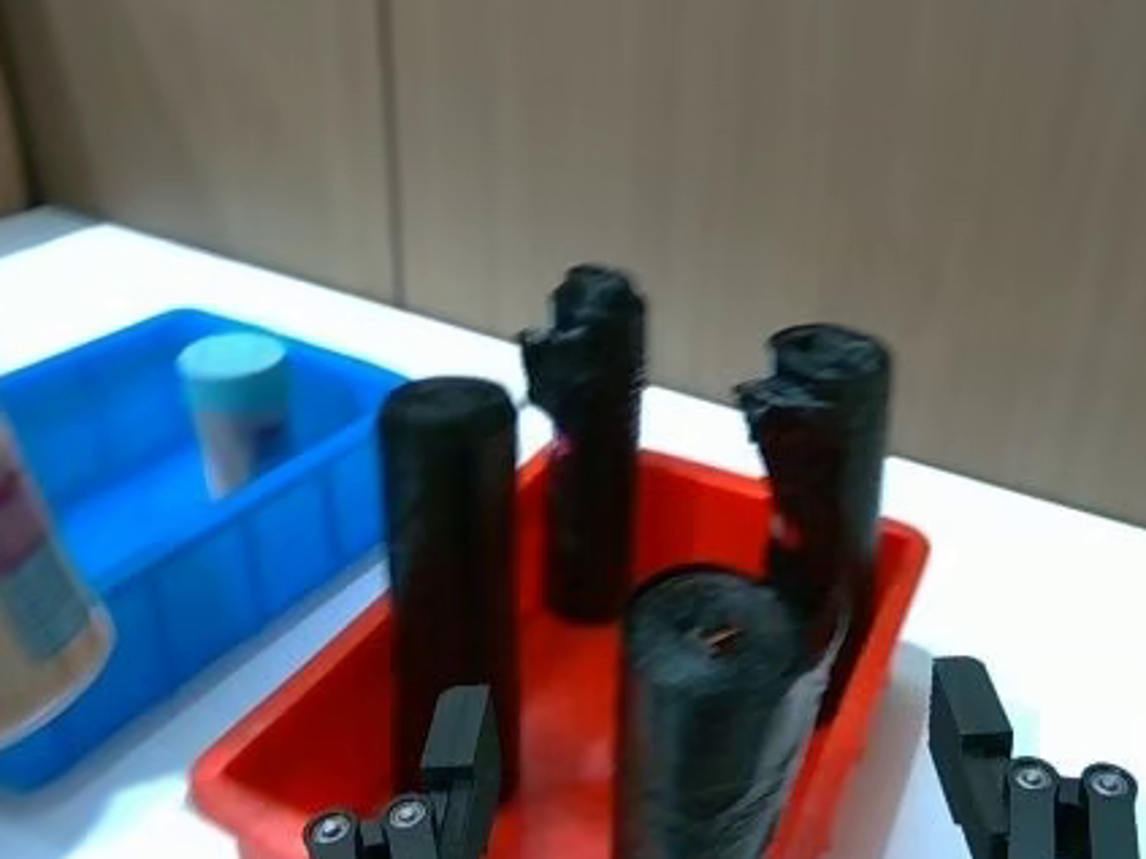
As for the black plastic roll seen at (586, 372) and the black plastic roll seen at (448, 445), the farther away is the black plastic roll seen at (586, 372).
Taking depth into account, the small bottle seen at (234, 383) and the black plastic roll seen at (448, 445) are 22.9 cm apart.
